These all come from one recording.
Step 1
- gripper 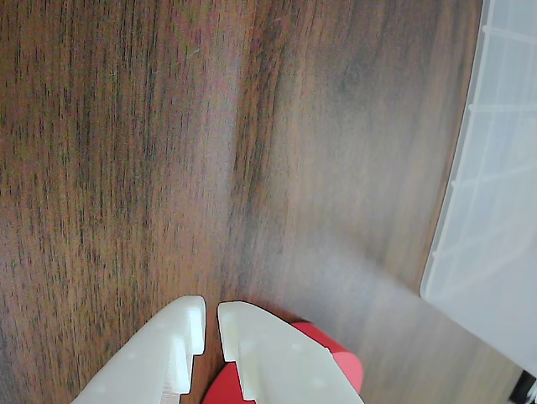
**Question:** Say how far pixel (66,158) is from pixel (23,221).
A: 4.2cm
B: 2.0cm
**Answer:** A: 4.2cm

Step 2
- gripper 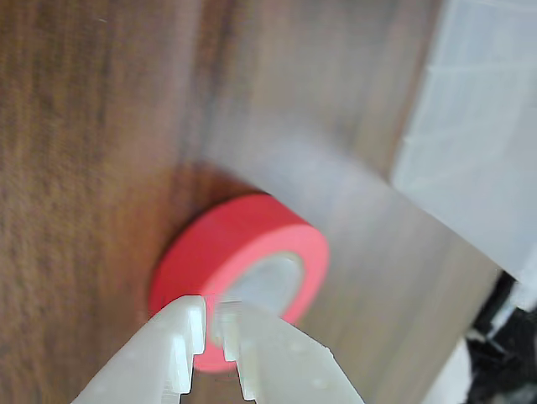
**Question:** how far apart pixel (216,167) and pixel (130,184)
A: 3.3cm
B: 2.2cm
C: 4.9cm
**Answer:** C: 4.9cm

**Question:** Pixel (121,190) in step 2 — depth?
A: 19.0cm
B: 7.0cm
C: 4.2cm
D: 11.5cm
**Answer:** D: 11.5cm

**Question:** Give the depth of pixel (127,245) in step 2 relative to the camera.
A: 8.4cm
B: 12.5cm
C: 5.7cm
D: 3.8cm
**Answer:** B: 12.5cm

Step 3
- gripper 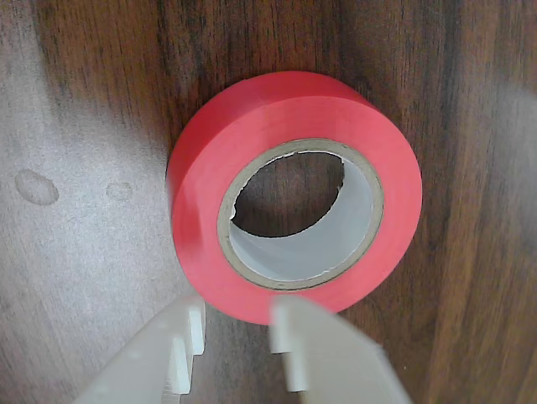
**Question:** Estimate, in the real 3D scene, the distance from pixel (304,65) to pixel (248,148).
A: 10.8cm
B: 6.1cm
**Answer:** B: 6.1cm

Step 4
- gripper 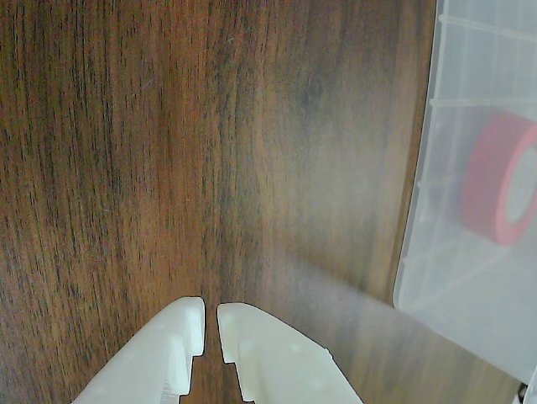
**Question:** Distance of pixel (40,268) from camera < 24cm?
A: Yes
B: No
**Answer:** A: Yes

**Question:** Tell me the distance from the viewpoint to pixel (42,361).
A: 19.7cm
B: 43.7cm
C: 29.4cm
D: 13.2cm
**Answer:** D: 13.2cm

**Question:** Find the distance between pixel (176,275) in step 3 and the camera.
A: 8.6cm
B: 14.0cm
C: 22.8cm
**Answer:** B: 14.0cm

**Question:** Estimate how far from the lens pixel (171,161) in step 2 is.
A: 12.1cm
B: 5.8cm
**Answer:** A: 12.1cm

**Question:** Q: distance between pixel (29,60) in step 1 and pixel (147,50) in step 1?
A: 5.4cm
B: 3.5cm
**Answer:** A: 5.4cm

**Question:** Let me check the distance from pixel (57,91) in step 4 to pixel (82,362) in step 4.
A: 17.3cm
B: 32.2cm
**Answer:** A: 17.3cm

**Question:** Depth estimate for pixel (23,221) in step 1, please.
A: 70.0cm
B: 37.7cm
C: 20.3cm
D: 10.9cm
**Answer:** D: 10.9cm

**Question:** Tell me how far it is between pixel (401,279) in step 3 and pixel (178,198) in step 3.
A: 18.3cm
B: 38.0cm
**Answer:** A: 18.3cm

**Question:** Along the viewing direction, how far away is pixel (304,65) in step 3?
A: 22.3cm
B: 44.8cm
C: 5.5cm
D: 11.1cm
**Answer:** D: 11.1cm

